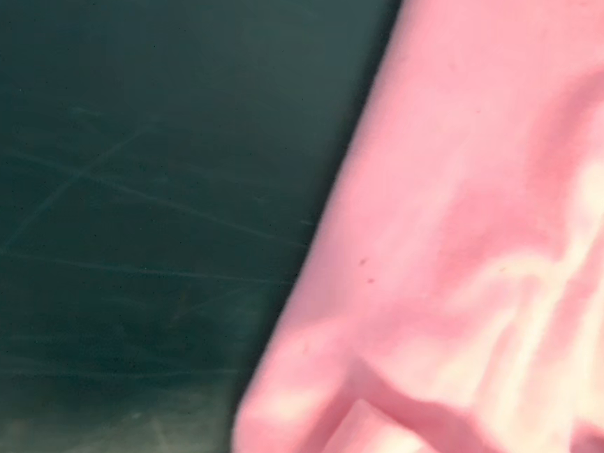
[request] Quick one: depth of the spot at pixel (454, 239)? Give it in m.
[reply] Depth: 0.125 m.
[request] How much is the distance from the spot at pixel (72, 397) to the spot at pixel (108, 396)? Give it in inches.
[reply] That's roughly 0.3 in.
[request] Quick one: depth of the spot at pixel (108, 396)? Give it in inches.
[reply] Maybe 4.4 in.
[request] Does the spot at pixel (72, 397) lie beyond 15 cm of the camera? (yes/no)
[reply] no
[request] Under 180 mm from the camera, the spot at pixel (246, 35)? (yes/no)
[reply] yes
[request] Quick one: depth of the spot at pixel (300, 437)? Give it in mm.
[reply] Maybe 121 mm.
